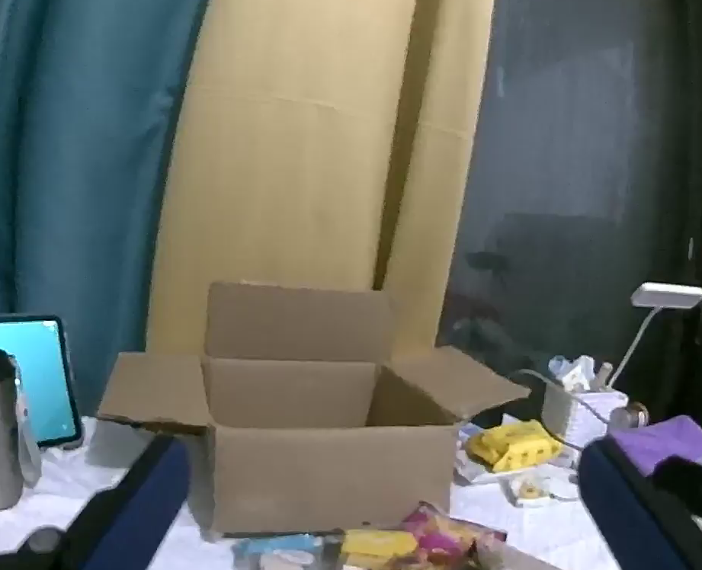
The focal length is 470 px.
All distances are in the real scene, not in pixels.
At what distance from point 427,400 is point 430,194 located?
0.924 ft

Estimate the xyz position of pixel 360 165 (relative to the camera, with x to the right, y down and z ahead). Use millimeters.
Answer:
(12, -167, 641)

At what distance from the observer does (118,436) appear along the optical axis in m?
0.568

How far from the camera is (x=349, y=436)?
440mm

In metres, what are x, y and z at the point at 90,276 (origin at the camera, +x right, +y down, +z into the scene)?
(-0.367, -0.016, 0.584)

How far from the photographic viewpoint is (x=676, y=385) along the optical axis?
1.060 meters

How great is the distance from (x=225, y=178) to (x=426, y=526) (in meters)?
0.474

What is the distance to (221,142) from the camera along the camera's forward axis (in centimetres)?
56.8

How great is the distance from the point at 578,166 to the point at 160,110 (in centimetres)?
80.0

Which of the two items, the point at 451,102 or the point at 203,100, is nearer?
the point at 203,100

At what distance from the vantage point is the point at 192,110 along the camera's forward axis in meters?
0.549

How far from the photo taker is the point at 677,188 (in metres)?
0.972

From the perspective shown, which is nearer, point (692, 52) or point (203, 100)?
point (203, 100)

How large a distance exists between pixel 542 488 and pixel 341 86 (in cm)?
61.4

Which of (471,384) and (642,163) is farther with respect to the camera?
(642,163)

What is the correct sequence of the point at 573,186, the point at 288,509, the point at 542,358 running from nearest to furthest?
the point at 288,509 → the point at 573,186 → the point at 542,358

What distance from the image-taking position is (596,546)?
429mm

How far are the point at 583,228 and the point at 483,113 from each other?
0.341 metres

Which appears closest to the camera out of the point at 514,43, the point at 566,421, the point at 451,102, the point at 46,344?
the point at 46,344

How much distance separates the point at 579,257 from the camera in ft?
3.054

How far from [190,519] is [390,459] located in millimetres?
228

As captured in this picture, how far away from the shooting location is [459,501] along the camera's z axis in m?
0.545

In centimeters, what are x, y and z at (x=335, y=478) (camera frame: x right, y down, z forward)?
(-1.7, 19.0, 43.2)
